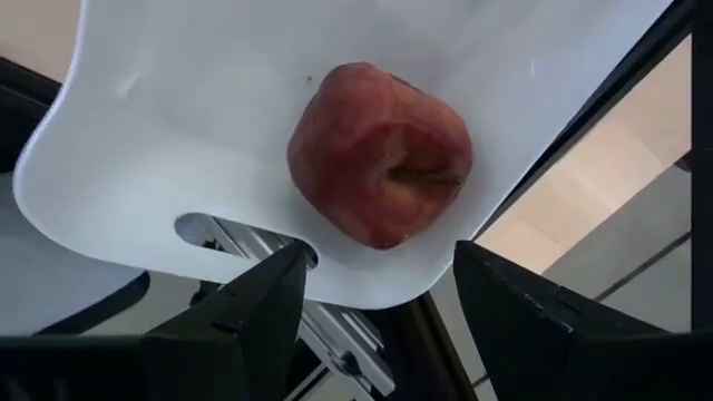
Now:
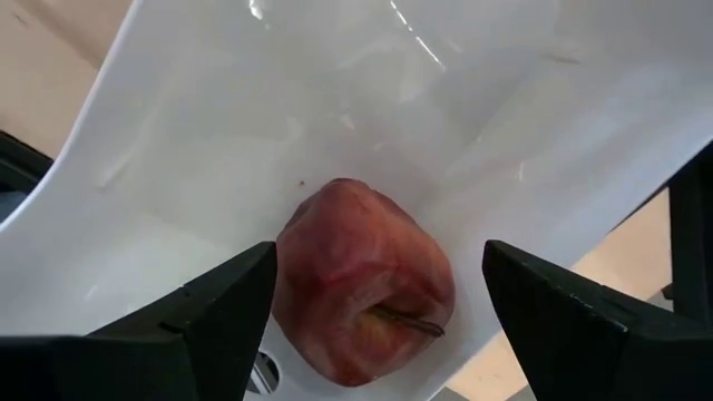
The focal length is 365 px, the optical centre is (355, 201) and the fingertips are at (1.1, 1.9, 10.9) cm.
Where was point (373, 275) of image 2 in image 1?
[386, 136]
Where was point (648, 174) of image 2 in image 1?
out of view
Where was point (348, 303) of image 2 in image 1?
[366, 168]
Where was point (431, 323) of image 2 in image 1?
[452, 174]
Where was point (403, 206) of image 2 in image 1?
[413, 83]
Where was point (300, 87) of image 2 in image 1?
out of view
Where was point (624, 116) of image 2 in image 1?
out of view
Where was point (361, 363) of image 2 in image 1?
[391, 226]
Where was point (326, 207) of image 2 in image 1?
[332, 87]
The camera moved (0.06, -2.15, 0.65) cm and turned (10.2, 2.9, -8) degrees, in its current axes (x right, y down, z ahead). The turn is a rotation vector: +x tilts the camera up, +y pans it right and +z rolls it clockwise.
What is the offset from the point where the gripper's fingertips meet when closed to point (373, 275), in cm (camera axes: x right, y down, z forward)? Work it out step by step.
In image 1: (386, 136)
Lens distortion: small
With the camera's turn undone = (386, 136) rotated by (-10.2, -2.9, 8) degrees = (371, 205)
Disparity in y = 205 − 275 = -70 px
Pixels from centre = 205 − 201 = 4 px
Depth = (focal length × move down − pixels from centre × move ahead) ÷ disparity = (365 × (-2.15) − 4 × 0.65) ÷ (-70) = (-784.75 − 2.6) ÷ (-70) = -787.35 ÷ (-70) = 11.2 cm
Right of the camera = (x − centre x) × depth ÷ focal length = (373 − 355) × 11.2 ÷ 365 = 0.6 cm
Down from the camera = (y − centre y) × depth ÷ focal length = (275 − 201) × 11.2 ÷ 365 = 2.3 cm
Offset = (right, down, depth) − fingertips = (0.6, 2.3, 11.2) − (1.1, 1.9, 10.9) = (-0.5, 0.4, 0.3) cm
Between the fingers? yes
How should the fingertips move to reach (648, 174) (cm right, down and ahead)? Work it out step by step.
In image 1: out of view, so can't triangulate
Depth by eye ≈ 11.0 cm
Right of the camera ≈ 9.0 cm
Down from the camera ≈ -0.8 cm
Offset = (right, down, depth) − fingertips = (9.0, -0.8, 11.0) − (1.1, 1.9, 10.9) = (7.9, -2.7, 0.1) cm
Between the fingers? no
